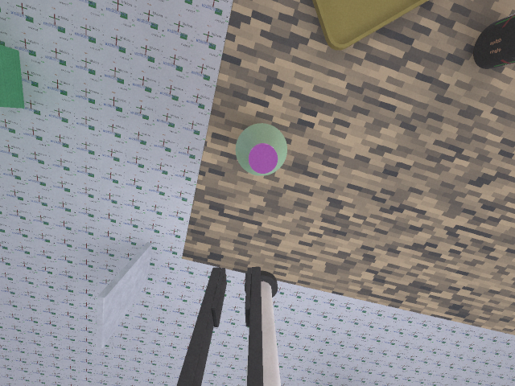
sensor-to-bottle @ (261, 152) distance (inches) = 7.7
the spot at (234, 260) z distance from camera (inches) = 20.0
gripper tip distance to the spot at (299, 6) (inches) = 17.3
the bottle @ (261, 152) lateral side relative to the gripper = right
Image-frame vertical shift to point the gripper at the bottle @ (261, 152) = up
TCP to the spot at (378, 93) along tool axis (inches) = 13.5
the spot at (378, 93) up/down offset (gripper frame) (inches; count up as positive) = 5.0
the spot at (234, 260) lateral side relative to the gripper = left
